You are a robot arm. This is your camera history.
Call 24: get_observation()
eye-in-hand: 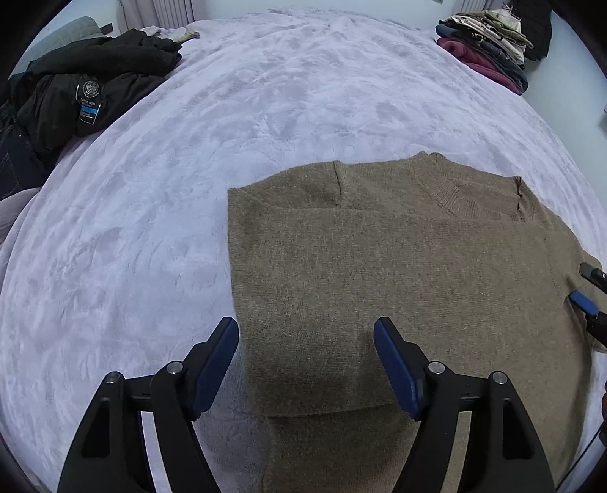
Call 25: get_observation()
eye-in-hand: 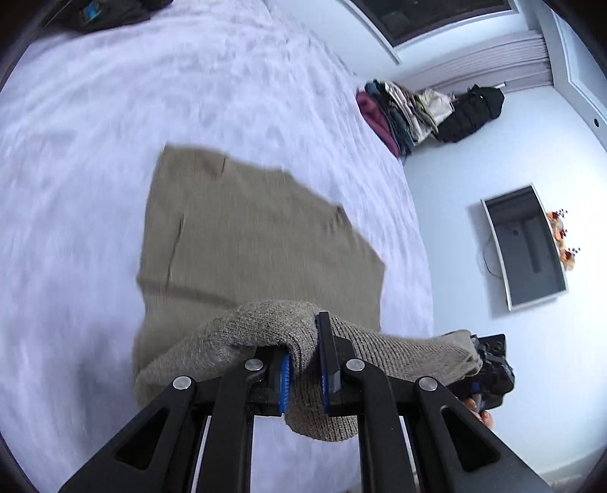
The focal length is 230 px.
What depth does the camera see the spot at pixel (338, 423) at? Roughly 104 mm.
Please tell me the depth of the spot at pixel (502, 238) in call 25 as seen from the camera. Around 1144 mm.
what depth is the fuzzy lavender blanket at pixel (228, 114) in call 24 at It's 219 mm away.
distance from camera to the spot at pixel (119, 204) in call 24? It's about 181 mm away.
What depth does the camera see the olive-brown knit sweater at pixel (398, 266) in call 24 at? Estimated at 156 mm.
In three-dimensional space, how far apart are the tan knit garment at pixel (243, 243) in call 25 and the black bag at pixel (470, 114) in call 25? Close to 2052 mm.
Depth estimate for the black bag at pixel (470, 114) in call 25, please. 1249 mm or so.
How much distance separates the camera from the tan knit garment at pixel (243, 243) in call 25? About 276 mm from the camera.
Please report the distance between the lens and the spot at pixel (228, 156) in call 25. Somewhere near 281 mm.
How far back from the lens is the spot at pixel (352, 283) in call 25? It's 418 mm away.
